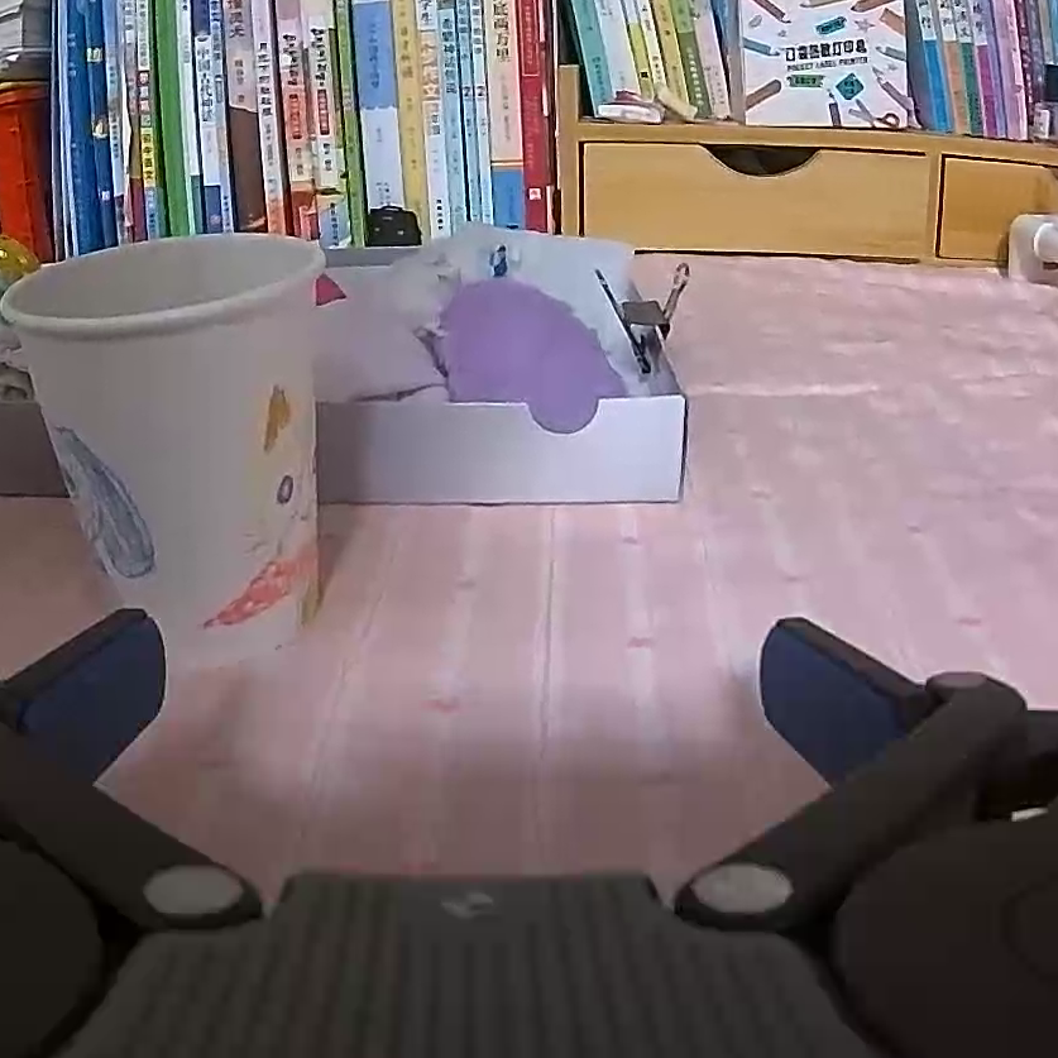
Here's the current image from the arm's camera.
After a horizontal flip of the picture, which one should I tell a viewer is the leftmost, the cup or the binder clip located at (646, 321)?
Answer: the binder clip
Suppose the cup were placed in the binder clip's spot. Would it appear larger in the camera image than it does now?
Answer: no
Sweeping your eyes right to left across the picture, which one do you see second, the cup or the binder clip?
Answer: the cup
